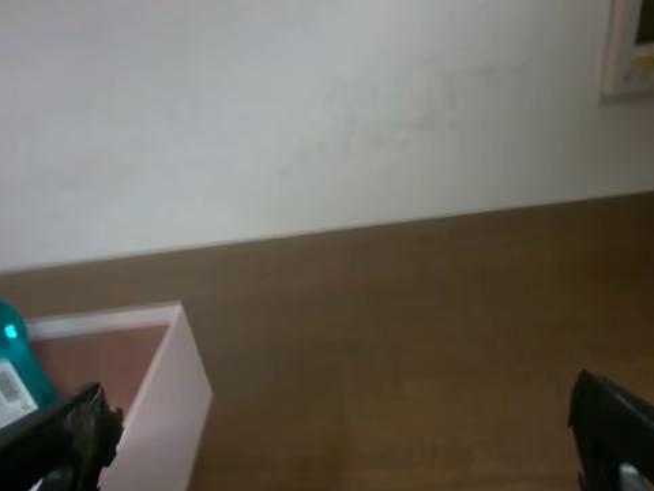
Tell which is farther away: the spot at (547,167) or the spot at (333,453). the spot at (547,167)
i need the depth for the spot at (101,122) 57.8 cm
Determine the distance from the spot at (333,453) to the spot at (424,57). 46.1 cm
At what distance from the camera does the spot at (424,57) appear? 54.6 cm
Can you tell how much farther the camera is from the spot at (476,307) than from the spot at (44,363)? 8.0 cm
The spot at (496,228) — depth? 57.9 cm
